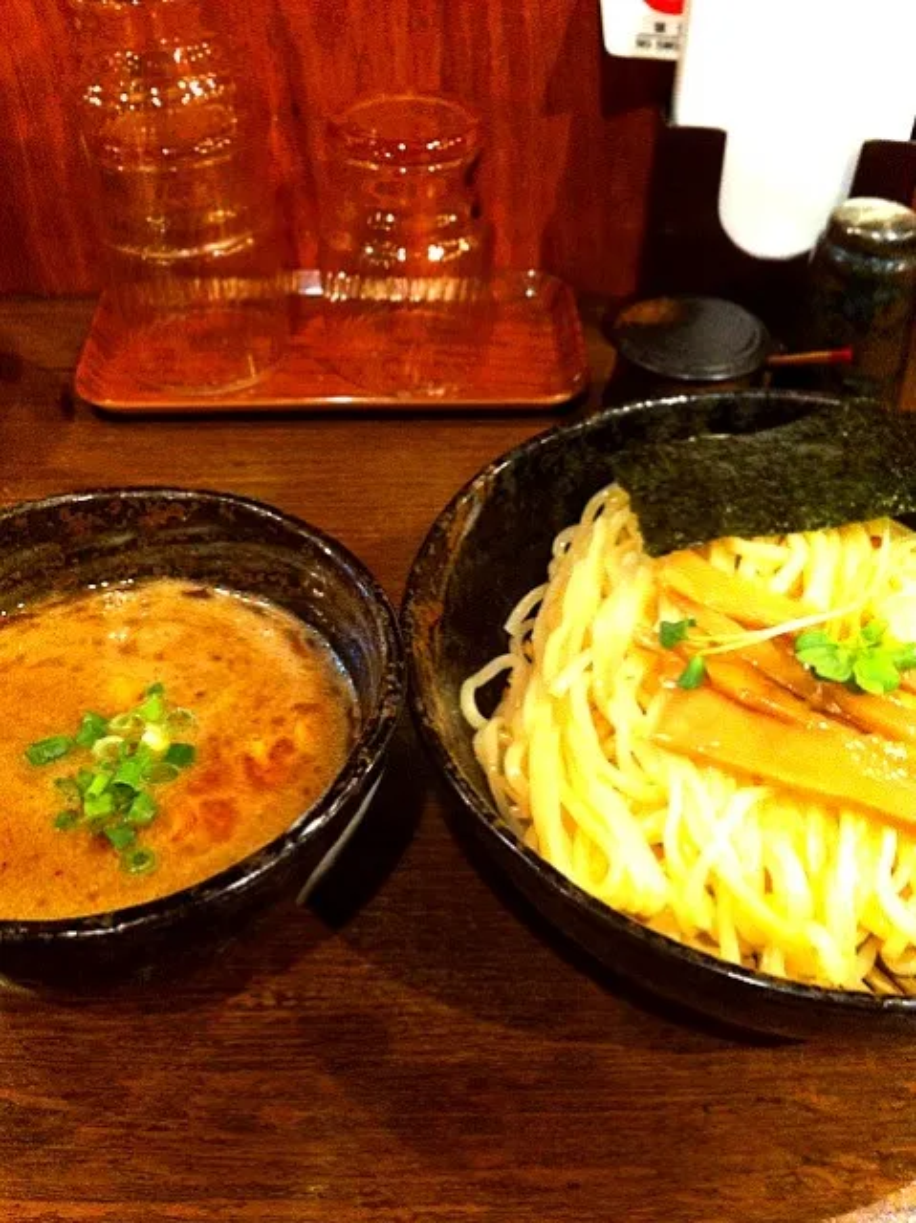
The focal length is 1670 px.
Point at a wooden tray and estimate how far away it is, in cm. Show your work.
Position in the image: (312, 375)
Edge pixels: (75, 383), (584, 348)
Apparent size = √((584 − 75)² + (383 − 348)²) = 510 px
Real size ≈ 26.3 cm
Distance from the camera = focal length × real size ÷ apparent size = 1670 × 26.3 ÷ 510 = 86.1 cm
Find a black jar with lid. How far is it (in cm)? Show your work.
Position in the image: (685, 348)
Edge pixels: (618, 356), (769, 339)
Apparent size = √((769 − 618)² + (356 − 339)²) = 152 px
Real size ≈ 7.2 cm
Distance from the camera = focal length × real size ÷ apparent size = 1670 × 7.2 ÷ 152 = 79.1 cm
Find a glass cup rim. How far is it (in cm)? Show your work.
Position in the image: (396, 136)
Edge pixels: (329, 130), (479, 130)
Apparent size = 479 − 329 = 150 px
Real size ≈ 7.5 cm
Distance from the camera = focal length × real size ÷ apparent size = 1670 × 7.5 ÷ 150 = 83.5 cm
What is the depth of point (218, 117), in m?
0.834
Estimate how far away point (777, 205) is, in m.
0.847
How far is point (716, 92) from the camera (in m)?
0.820
